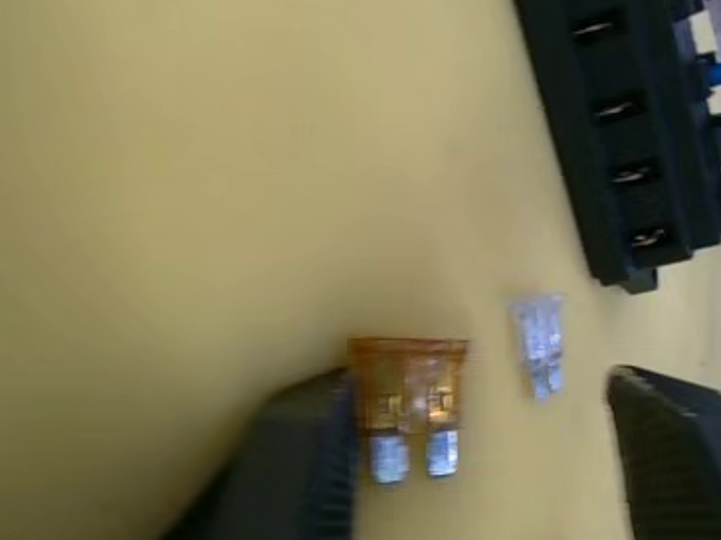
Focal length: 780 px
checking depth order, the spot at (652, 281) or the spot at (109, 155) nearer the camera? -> spot at (109, 155)
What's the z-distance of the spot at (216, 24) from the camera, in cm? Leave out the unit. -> 9.1
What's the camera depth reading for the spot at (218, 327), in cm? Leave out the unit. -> 8.2
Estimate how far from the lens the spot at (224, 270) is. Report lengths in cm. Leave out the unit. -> 8.4
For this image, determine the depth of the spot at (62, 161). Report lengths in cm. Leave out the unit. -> 7.1
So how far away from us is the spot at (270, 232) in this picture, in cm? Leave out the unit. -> 9.1
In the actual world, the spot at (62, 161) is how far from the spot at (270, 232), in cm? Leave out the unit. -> 2.6
